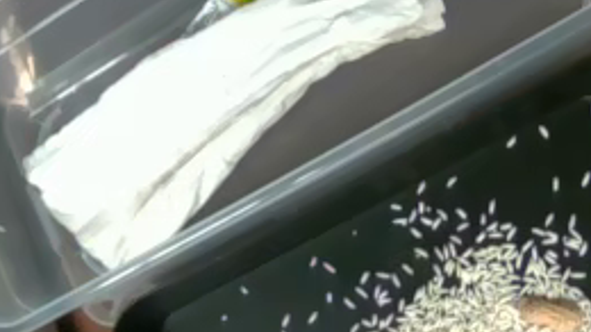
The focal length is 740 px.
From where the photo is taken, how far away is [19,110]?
1.203 ft

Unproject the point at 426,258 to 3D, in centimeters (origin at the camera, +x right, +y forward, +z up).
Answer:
(6.1, 35.3, -4.4)

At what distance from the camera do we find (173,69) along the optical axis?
0.340m

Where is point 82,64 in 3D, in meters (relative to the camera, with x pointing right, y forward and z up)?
(-0.107, 0.364, 0.051)

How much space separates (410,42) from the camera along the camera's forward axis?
0.361 m

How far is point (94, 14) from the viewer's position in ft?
1.119

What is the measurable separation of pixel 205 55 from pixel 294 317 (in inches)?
5.24

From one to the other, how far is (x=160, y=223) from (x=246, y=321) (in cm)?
6.6

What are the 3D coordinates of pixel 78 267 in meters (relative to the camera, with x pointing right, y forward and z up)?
(-0.107, 0.354, -0.050)

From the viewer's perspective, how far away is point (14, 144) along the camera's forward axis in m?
0.365

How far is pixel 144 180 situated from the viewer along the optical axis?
13.65 inches

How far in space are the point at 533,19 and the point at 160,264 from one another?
205mm

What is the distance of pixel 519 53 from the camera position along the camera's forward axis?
10.66 inches

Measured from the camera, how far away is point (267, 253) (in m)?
0.365

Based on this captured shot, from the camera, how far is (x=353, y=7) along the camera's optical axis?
0.344m

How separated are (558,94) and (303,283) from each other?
0.147 meters

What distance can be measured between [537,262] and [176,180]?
0.171 meters

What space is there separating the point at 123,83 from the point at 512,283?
0.661 feet
